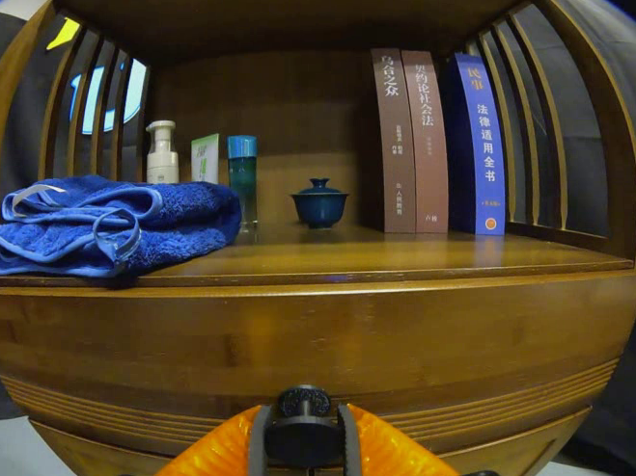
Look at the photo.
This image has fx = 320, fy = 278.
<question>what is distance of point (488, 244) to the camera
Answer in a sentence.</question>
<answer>The camera is separated from point (488, 244) by 24.5 cm.</answer>
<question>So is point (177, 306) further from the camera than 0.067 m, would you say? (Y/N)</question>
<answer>Y</answer>
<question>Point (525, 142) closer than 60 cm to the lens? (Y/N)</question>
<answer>Y</answer>
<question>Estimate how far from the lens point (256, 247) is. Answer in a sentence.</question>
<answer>From where the picture was taken, point (256, 247) is about 24.9 cm away.</answer>
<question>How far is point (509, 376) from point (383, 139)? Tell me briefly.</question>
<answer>Straight-line distance, point (509, 376) to point (383, 139): 28.7 cm.</answer>
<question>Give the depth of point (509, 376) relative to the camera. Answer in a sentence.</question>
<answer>In this image, the depth of point (509, 376) is roughly 13.9 cm.</answer>
